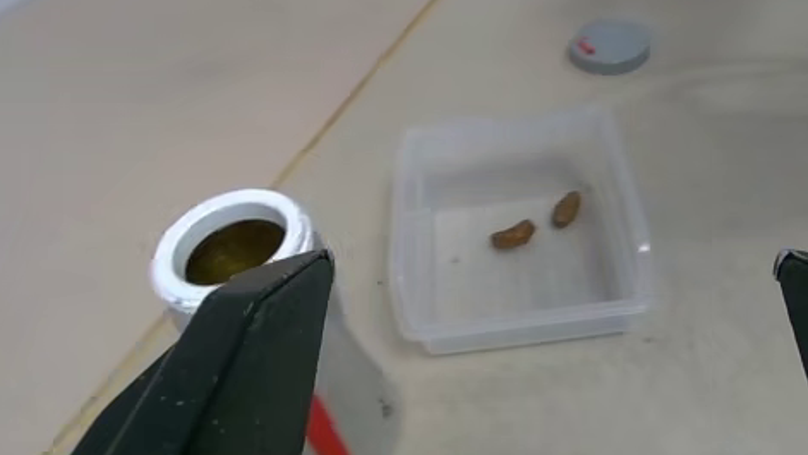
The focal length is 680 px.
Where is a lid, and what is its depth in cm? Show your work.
Pixel: (611, 45)
Edges: (568, 47), (651, 47)
Size in pixels = 651 - 568 = 83 px
Actual size ≈ 4.8 cm
Distance = focal length · actual size / size in pixels = 680 · 4.8 / 83 = 39.3 cm
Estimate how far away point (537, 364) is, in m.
0.263
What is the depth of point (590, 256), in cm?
29.5
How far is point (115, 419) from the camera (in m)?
0.063
